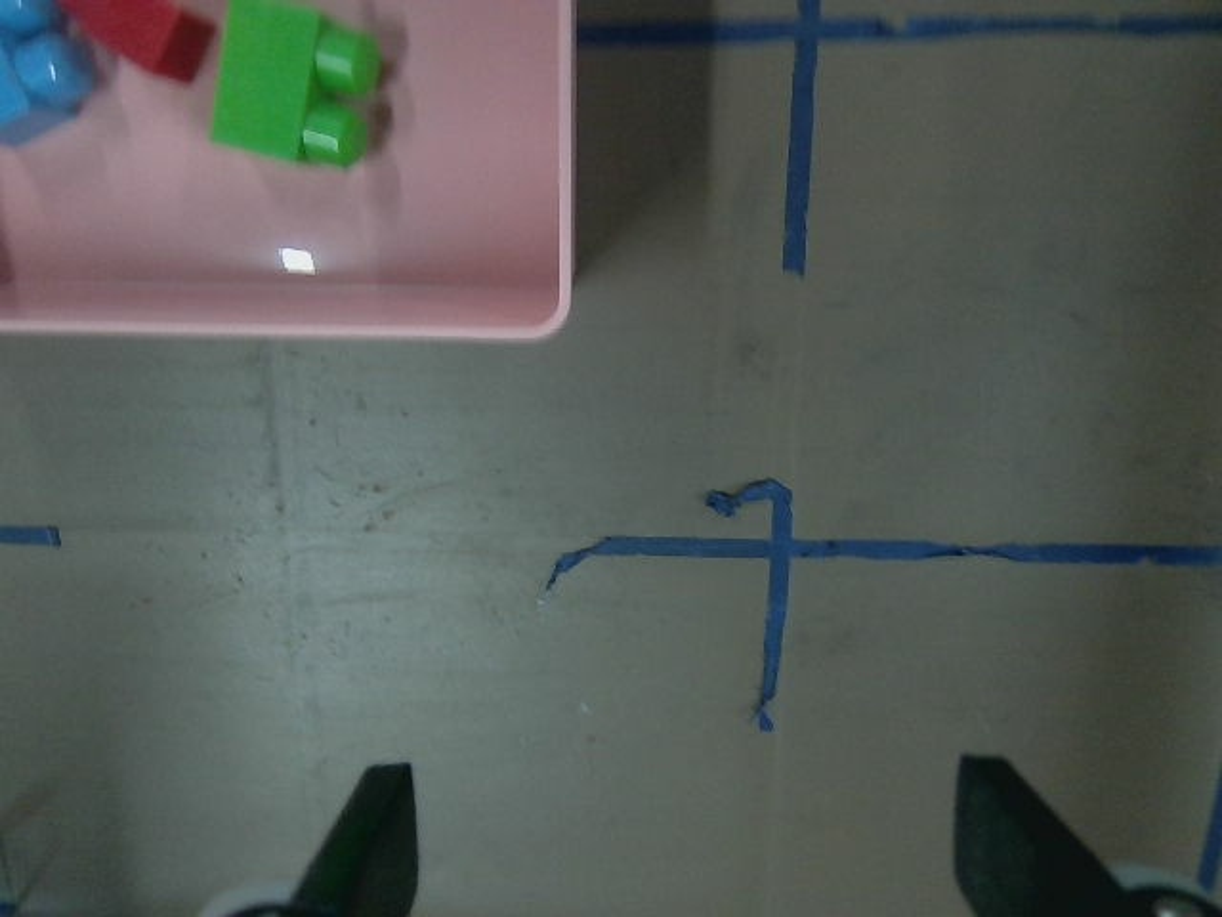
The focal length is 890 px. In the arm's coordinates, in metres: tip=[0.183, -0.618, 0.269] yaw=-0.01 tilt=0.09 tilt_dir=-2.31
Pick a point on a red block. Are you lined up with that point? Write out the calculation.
Red block: pixel (159, 37)
Going straight down, the gripper lands at: (678, 483)
Error right in the picture ≈ -0.215 m
Error up in the picture ≈ 0.201 m
Picture right, in the arm's axes = (cos(yaw), sin(yaw)) = (cos(-0.01), sin(-0.01)) = (1.000, -0.010)
Picture up, in the arm's axes = (-sin(yaw), cos(yaw)) = (0.010, 1.000)
Move = error right × picture right + error up × picture up = -0.215 × (1.000, -0.010) + 0.201 × (0.010, 1.000) = (-0.213, 0.203) m
New position = tip + move = (0.183, -0.618) + (-0.213, 0.203) = (-0.030, -0.415) m
Distance to move = √((-0.213)² + 0.203²) = 0.294 m
Lined up (within 0.02 m)? 0.294 ≥ 0.02, so no
